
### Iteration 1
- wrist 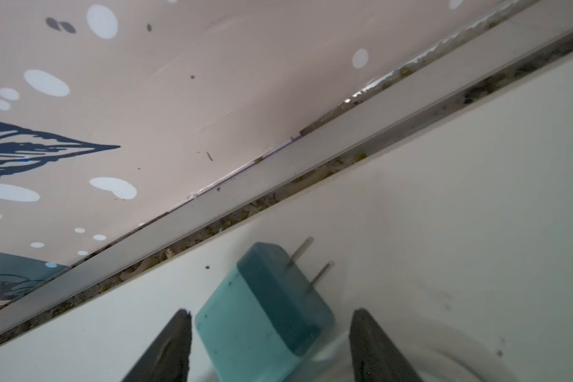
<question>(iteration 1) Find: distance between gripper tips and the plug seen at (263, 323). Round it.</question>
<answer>1 centimetre</answer>

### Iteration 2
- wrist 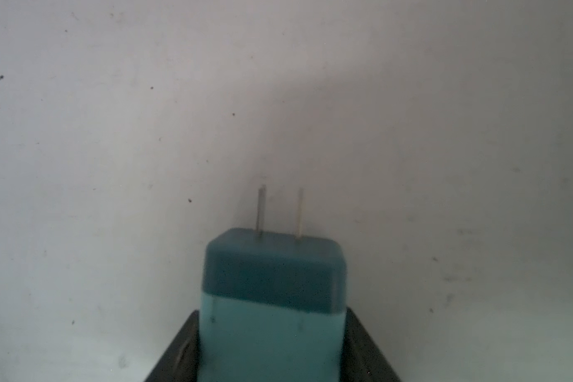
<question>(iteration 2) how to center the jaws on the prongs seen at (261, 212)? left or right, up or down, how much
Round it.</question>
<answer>Left by 0 centimetres / up by 3 centimetres</answer>
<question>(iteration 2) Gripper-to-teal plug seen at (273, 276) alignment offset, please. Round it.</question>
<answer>Right by 0 centimetres / up by 3 centimetres</answer>
